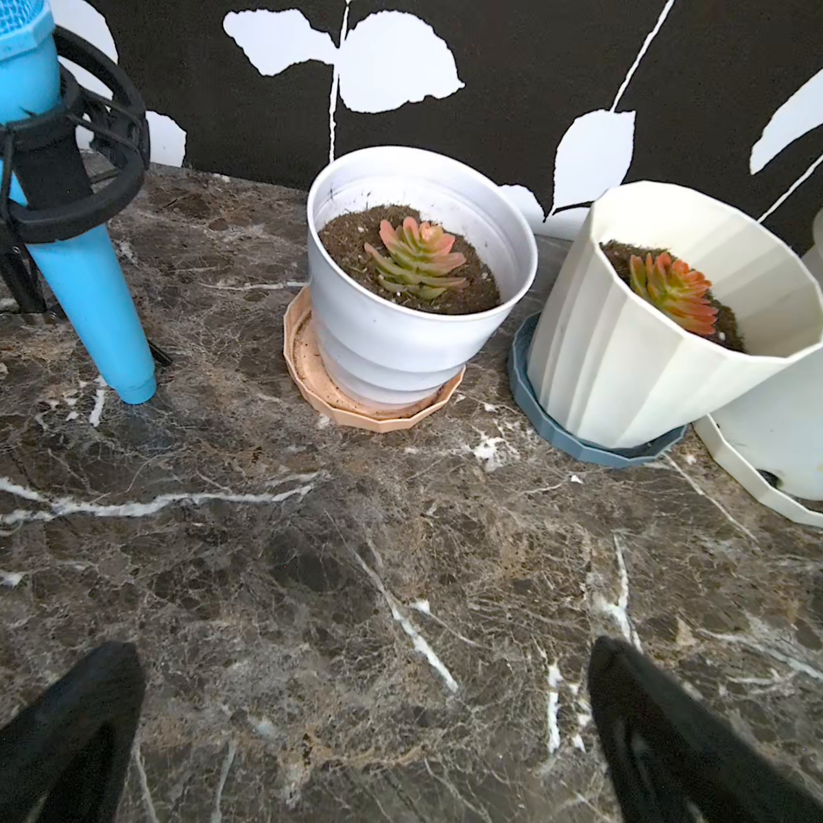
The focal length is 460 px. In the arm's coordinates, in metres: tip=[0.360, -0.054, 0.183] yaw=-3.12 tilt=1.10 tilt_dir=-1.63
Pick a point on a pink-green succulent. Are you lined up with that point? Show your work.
Pink-green succulent: at (422, 258)
Where the gripper would land if it went straight down: (313, 716)
Error right in the image ≈ 0.044 m
Error up in the image ≈ 0.204 m
Image right, in the arm's axes = (cos(yaw), sin(yaw)) = (cos(-3.12), sin(-3.12)) = (-1.000, -0.022)
Image up, in the arm's axes = (-sin(yaw), cos(yaw)) = (0.022, -1.000)
Move = error right · image right + error up · image up = 0.044 · (-1.000, -0.022) + 0.204 · (0.022, -1.000) = (-0.040, -0.205) m
New position = tip + move = (0.360, -0.054) + (-0.040, -0.205) = (0.320, -0.259) m
Length of the move = √((-0.040)² + (-0.205)²) = 0.209 m
Lined up (within 0.02 m)? 0.209 ≥ 0.02, so no
